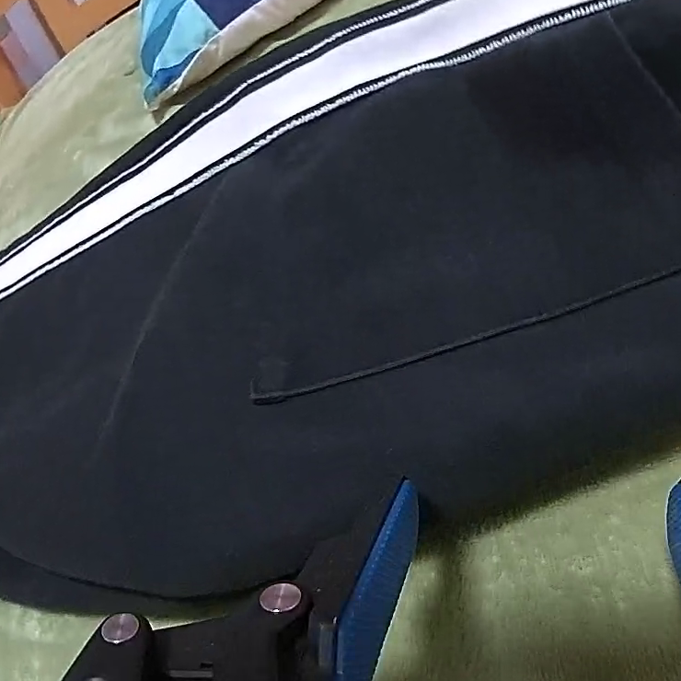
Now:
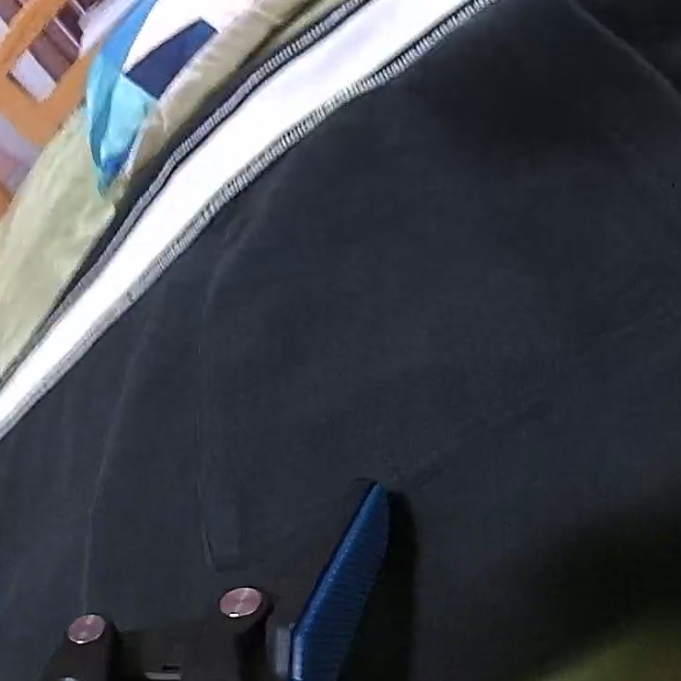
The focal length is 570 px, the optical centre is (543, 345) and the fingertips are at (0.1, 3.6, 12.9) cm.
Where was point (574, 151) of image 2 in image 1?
[599, 146]
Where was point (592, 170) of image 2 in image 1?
[609, 169]
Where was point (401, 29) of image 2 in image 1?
[475, 28]
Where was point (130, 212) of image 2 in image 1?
[190, 121]
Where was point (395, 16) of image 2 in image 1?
[470, 15]
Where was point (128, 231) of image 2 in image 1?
[184, 137]
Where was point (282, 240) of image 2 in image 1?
[346, 171]
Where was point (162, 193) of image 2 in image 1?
[227, 111]
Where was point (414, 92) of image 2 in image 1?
[471, 81]
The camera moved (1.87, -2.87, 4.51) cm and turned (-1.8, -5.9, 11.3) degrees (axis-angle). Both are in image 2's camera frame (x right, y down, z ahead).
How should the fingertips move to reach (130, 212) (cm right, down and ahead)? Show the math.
Match in image 1: (190, 121)
Lens distortion: too large to triangulate
Depth ≈ 23.5 cm
Right of the camera ≈ -21.7 cm
Down from the camera ≈ -7.0 cm
Offset = (right, down, depth) − fingertips = (-21.7, -7.0, 23.5) − (0.1, 3.6, 12.9) = (-21.8, -10.6, 10.6) cm
Between the fingers? no
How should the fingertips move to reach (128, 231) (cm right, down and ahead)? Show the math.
Match in image 1: (184, 137)
Lens distortion: too large to triangulate
Depth ≈ 23.1 cm
Right of the camera ≈ -21.3 cm
Down from the camera ≈ -5.9 cm
Offset = (right, down, depth) − fingertips = (-21.3, -5.9, 23.1) − (0.1, 3.6, 12.9) = (-21.4, -9.5, 10.2) cm
Between the fingers? no
